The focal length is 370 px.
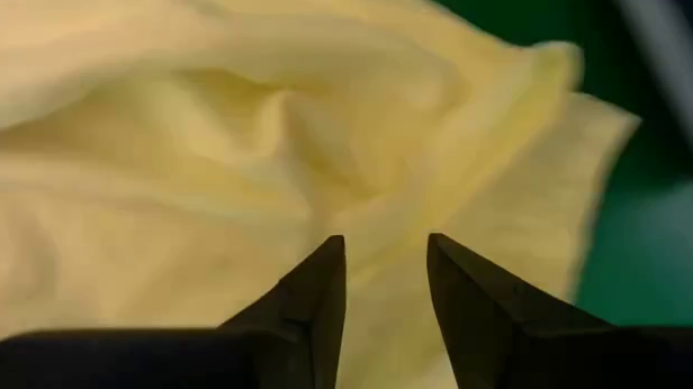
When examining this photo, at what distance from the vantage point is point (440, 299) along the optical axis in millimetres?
93

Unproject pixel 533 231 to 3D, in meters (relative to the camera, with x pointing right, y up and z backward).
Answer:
(0.089, -0.017, -0.172)

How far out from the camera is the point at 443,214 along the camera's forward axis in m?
0.165

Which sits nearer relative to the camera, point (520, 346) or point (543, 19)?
point (520, 346)

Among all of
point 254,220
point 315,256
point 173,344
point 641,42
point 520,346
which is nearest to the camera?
point 173,344

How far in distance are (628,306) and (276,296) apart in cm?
18.0

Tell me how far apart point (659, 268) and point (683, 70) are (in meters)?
0.092

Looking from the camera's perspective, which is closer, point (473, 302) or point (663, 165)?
point (473, 302)

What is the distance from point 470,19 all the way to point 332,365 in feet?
0.499

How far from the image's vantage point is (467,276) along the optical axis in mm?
77

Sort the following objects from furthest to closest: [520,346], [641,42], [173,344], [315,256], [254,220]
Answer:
[641,42]
[254,220]
[315,256]
[520,346]
[173,344]

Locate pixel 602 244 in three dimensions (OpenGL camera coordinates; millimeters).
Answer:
(120, -23, -168)

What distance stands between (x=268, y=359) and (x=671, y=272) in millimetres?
217

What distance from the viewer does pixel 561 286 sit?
166 mm

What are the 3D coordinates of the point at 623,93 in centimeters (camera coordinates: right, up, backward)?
(13.6, 4.9, -17.7)

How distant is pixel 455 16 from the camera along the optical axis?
16.0cm

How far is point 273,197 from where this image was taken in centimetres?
14.9

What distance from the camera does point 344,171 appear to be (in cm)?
16.1

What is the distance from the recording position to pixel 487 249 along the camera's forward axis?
16.8 centimetres

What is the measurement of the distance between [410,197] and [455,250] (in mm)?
72

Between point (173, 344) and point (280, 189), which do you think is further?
point (280, 189)

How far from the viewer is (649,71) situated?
181 millimetres

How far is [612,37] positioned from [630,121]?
4.3cm
